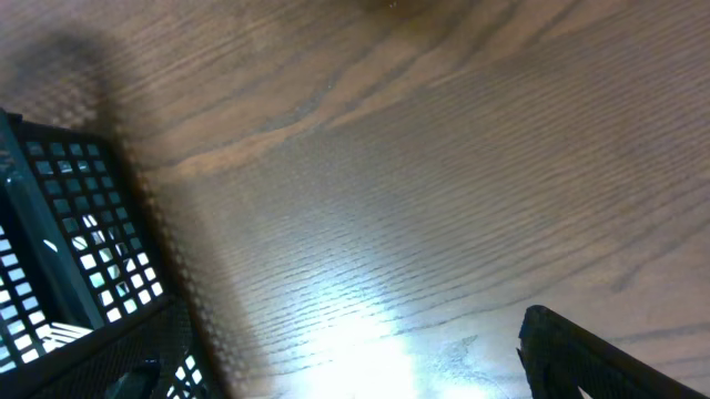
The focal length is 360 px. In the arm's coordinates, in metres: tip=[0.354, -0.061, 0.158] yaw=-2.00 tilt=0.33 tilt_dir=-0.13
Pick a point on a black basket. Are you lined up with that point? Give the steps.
Black basket: pixel (84, 284)
Where the gripper would land: (376, 220)
Offset right in the picture ≈ -0.162 m
Offset up in the picture ≈ -0.027 m
Picture right, in the arm's axes = (cos(yaw), sin(yaw)) = (cos(-2.00), sin(-2.00)) = (-0.416, -0.909)
Picture up, in the arm's axes = (-sin(yaw), cos(yaw)) = (0.909, -0.416)
Move = offset right × picture right + offset up × picture up = -0.162 × (-0.416, -0.909) + (-0.027) × (0.909, -0.416) = (0.043, 0.158) m
Goal = tip + move = (0.354, -0.061) + (0.043, 0.158) = (0.397, 0.097) m
Length of the move = √(0.043² + 0.158²) = 0.164 m
Lined up (within 0.02 m)? 0.164 ≥ 0.02, so no
